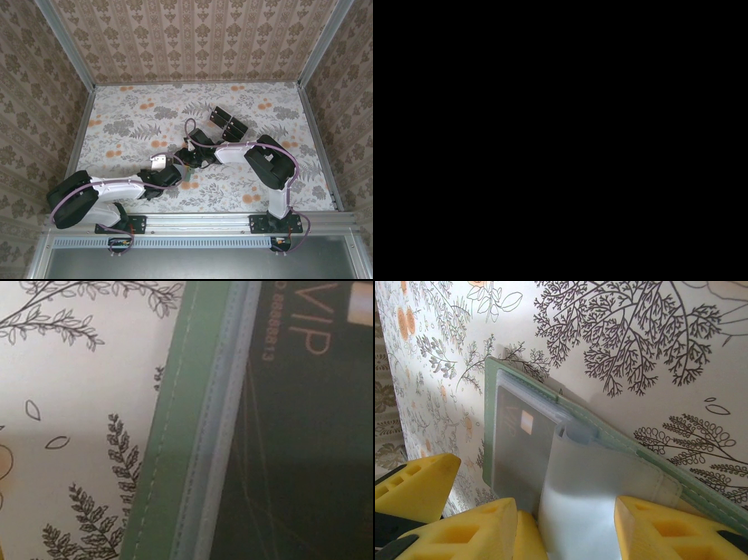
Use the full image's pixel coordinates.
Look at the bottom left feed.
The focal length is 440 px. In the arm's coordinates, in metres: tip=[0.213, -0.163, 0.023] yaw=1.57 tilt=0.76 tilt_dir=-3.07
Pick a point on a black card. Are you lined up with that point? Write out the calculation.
Black card: pixel (337, 450)
Spot straight below the gripper: (216, 541)
Error right in the picture ≈ 0.028 m
Error up in the picture ≈ 0.019 m
Picture right, in the arm's axes = (cos(yaw), sin(yaw)) = (cos(1.57), sin(1.57)) = (0.001, 1.000)
Picture up, in the arm's axes = (-sin(yaw), cos(yaw)) = (-1.000, 0.001)
Move = error right · picture right + error up · picture up = 0.028 · (0.001, 1.000) + 0.019 · (-1.000, 0.001) = (-0.019, 0.028) m
Goal = tip + move = (0.213, -0.163) + (-0.019, 0.028) = (0.194, -0.135) m
Distance to move = √((-0.019)² + 0.028²) = 0.034 m
Lined up (within 0.02 m)? 0.034 ≥ 0.02, so no
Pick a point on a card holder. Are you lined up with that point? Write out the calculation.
Card holder: pixel (170, 473)
Spot straight below the gripper: (216, 541)
Error right in the picture ≈ -0.011 m
Error up in the picture ≈ 0.015 m
Picture right, in the arm's axes = (cos(yaw), sin(yaw)) = (cos(1.57), sin(1.57)) = (0.001, 1.000)
Picture up, in the arm's axes = (-sin(yaw), cos(yaw)) = (-1.000, 0.001)
Move = error right · picture right + error up · picture up = -0.011 · (0.001, 1.000) + 0.015 · (-1.000, 0.001) = (-0.015, -0.011) m
Goal = tip + move = (0.213, -0.163) + (-0.015, -0.011) = (0.198, -0.174) m
Distance to move = √((-0.015)² + (-0.011)²) = 0.019 m
Lined up (within 0.02 m)? 0.019 < 0.02, so yes
